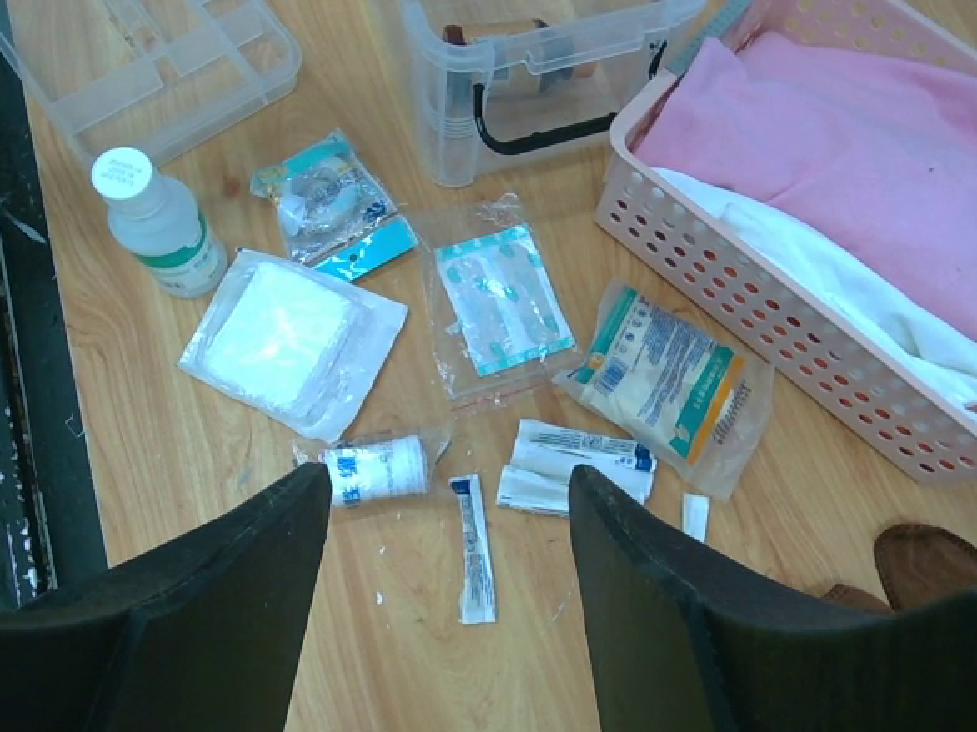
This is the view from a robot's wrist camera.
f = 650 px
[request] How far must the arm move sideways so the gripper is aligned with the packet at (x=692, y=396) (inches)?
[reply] About 5.4 inches right.
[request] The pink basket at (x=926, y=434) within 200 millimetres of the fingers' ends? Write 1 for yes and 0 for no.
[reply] 0
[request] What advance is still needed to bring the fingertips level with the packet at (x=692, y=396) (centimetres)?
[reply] Still 16.9 centimetres.
